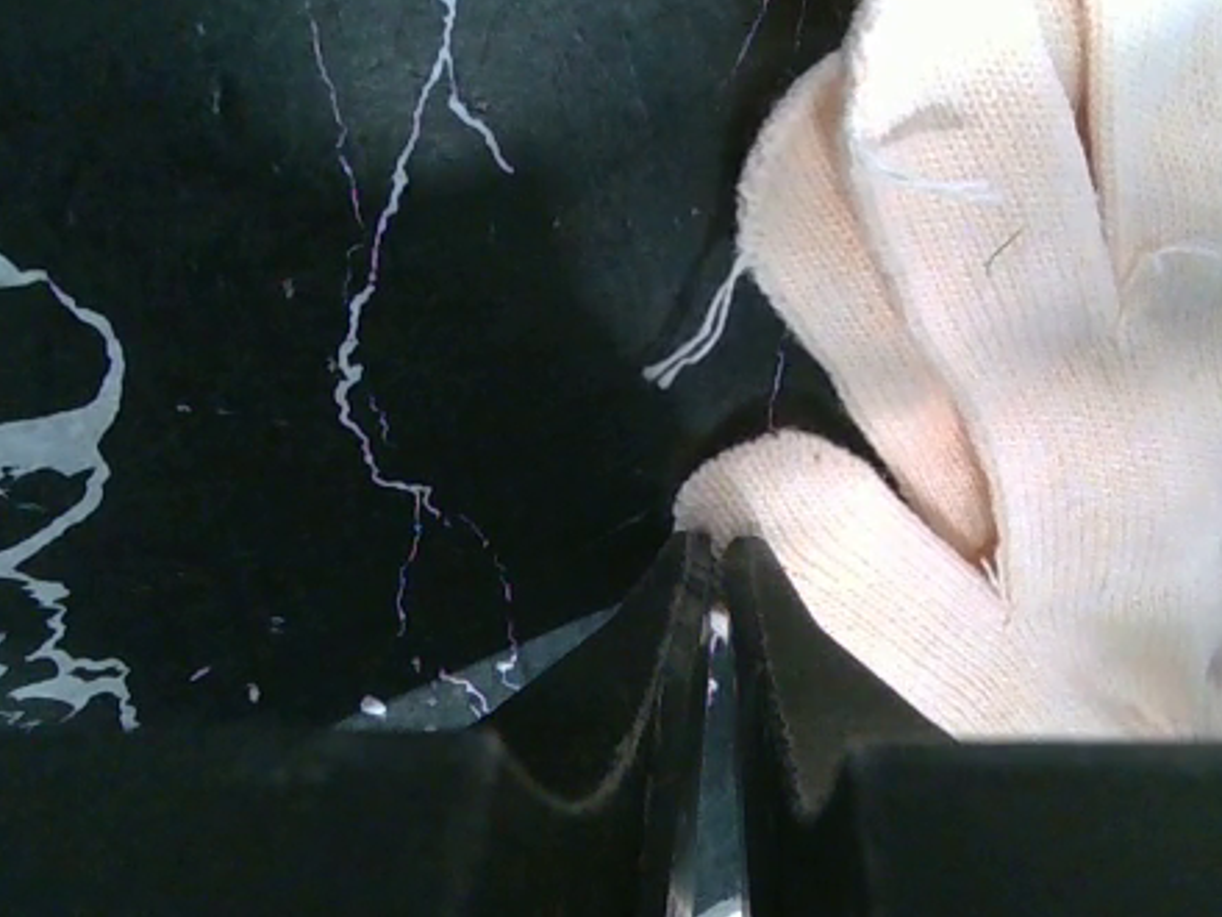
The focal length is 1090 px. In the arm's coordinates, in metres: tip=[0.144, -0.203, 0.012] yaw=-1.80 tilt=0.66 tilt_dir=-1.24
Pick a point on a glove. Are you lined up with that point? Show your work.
Glove: pixel (1090, 218)
Going straight down, the gripper lands at: (702, 545)
Offset right in the image: about 0.051 m
Offset up in the image: about 0.043 m
Image right, in the arm's axes = (cos(yaw), sin(yaw)) = (cos(-1.80), sin(-1.80)) = (-0.227, -0.974)
Image up, in the arm's axes = (-sin(yaw), cos(yaw)) = (0.974, -0.227)
Move = offset right * image right + offset up * image up = 0.051 * (-0.227, -0.974) + 0.043 * (0.974, -0.227) = (0.030, -0.059) m
New position = tip + move = (0.144, -0.203) + (0.030, -0.059) = (0.174, -0.262) m
Distance to move = sqrt(0.030^2 + (-0.059)^2) = 0.066 m
Lined up (within 0.02 m)? 0.066 >= 0.02, so no
